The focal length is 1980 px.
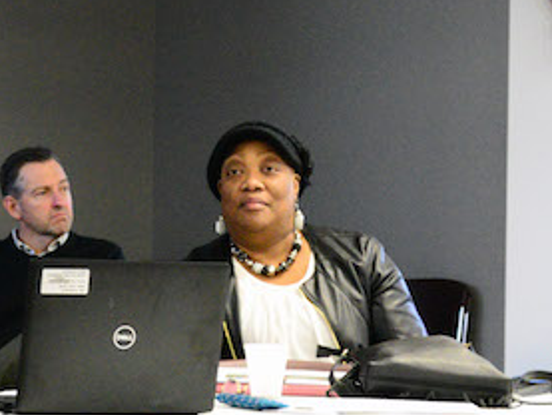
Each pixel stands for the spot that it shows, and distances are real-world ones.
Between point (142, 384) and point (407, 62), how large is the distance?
6527 millimetres

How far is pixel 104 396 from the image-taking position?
279cm

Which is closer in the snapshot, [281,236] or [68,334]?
[68,334]

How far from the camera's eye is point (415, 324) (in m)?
4.39

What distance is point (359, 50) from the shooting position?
9.53m

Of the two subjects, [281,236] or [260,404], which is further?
[281,236]

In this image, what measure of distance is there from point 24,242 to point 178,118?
539 centimetres

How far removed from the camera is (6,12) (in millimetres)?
11025

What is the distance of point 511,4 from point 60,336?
6065 mm

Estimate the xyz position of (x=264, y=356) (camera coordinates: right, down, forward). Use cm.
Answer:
(-2, 23, 308)

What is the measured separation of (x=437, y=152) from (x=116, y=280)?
20.9 ft

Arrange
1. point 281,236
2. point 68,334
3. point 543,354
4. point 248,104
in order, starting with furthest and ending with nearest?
point 248,104 > point 543,354 > point 281,236 > point 68,334

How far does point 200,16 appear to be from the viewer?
10882 millimetres

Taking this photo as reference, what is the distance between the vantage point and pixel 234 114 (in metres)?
10.5

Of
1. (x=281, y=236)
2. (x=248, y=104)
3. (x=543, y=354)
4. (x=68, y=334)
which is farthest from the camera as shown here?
(x=248, y=104)

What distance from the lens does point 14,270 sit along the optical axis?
5573 mm

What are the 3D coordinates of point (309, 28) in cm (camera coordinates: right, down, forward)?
(17, -89, 987)

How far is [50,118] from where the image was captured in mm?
11136

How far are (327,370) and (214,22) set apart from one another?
23.8 ft

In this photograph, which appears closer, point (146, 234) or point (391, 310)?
point (391, 310)

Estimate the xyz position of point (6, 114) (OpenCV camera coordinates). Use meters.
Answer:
(-1.49, -0.51, 10.97)

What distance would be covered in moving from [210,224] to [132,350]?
7961mm

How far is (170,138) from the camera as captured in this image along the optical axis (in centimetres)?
1118
